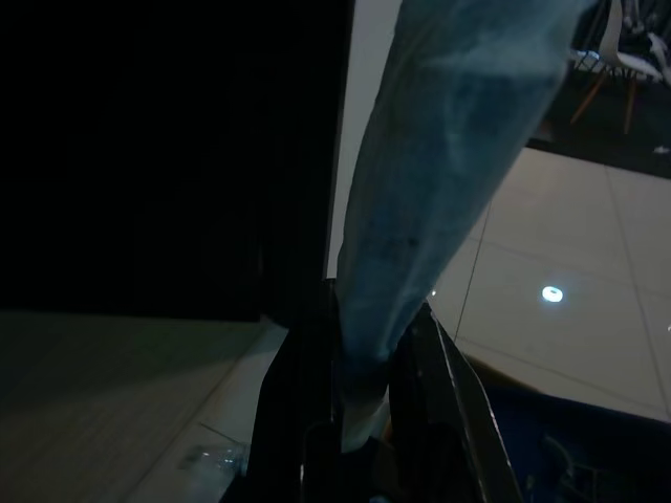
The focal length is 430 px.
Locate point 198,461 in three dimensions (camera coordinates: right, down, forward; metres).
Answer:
(-0.273, 0.425, 0.853)

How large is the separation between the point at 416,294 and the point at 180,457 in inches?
37.36

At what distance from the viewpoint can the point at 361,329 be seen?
0.073 m

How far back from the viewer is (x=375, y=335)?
0.073 metres

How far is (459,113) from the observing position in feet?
0.228

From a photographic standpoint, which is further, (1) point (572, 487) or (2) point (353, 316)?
(1) point (572, 487)

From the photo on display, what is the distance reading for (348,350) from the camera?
7.6cm

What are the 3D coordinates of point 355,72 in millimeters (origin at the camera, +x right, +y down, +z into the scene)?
(37, -311, 746)

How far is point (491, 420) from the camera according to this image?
0.067 meters

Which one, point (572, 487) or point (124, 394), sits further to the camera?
point (124, 394)

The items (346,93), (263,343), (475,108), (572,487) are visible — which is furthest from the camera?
(263,343)

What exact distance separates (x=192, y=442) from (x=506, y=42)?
3.205 feet

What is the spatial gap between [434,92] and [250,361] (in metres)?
1.022

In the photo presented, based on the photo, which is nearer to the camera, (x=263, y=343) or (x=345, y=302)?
(x=345, y=302)

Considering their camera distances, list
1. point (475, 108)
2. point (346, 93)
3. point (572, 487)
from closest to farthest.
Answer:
point (475, 108)
point (572, 487)
point (346, 93)

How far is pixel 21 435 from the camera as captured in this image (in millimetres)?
880

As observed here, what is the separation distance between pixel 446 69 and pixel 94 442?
104.6 cm

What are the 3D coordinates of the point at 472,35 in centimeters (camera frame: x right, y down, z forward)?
(2.0, -3.1, 6.2)

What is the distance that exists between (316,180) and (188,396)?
0.558 metres

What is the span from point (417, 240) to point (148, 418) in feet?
3.323

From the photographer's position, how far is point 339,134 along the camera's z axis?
78.6 centimetres

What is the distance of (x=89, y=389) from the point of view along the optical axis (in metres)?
0.956

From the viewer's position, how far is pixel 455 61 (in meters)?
0.065
